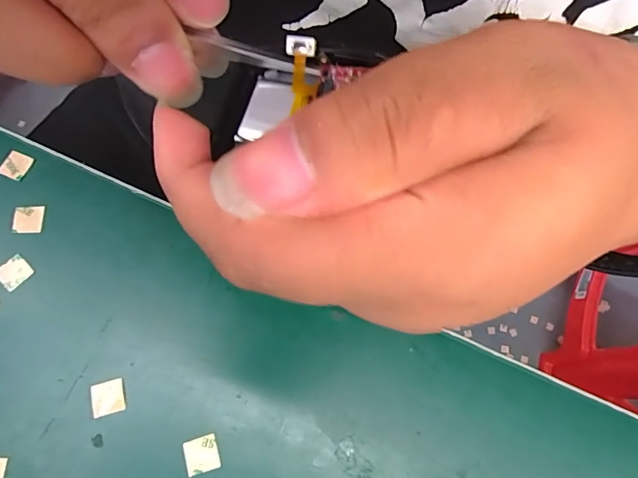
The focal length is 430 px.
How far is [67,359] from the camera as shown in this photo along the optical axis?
218 millimetres

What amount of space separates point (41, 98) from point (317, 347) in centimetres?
120.3

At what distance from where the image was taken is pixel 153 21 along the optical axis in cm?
9.5

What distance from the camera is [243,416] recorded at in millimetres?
215

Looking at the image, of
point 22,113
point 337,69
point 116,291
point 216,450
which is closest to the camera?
point 337,69

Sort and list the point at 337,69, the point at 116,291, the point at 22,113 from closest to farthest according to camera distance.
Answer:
the point at 337,69
the point at 116,291
the point at 22,113

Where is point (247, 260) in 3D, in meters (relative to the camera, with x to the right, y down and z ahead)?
(-0.014, 0.004, 0.086)

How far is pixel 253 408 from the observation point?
0.710ft

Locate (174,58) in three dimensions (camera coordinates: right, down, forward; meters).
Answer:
(-0.034, -0.043, 0.102)

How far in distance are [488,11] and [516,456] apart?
0.203 meters

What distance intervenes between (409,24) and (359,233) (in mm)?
128

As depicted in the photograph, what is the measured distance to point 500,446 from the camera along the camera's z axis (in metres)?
0.215

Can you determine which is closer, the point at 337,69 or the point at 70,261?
the point at 337,69

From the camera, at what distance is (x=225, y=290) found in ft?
0.765

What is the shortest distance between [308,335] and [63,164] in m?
0.171

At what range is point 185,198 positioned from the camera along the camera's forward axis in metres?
0.093

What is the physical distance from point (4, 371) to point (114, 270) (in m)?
0.071

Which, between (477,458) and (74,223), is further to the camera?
(74,223)

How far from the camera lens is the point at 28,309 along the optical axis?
0.227 m

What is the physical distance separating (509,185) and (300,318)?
0.558 feet

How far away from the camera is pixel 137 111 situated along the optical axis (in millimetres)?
304

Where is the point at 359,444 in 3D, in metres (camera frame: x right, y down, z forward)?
(0.020, 0.102, 0.213)
